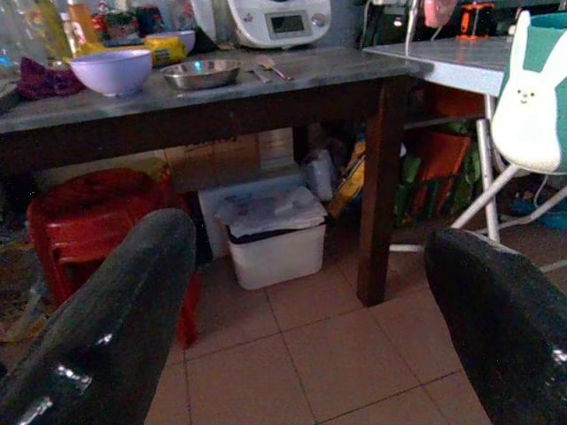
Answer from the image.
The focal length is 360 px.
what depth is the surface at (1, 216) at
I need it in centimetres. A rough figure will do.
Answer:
102
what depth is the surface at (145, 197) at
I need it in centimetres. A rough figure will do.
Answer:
87
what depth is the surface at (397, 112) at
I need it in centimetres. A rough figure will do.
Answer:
78
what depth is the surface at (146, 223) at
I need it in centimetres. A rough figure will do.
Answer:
9
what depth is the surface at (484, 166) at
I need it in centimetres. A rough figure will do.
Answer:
93
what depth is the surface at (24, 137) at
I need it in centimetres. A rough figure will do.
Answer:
58
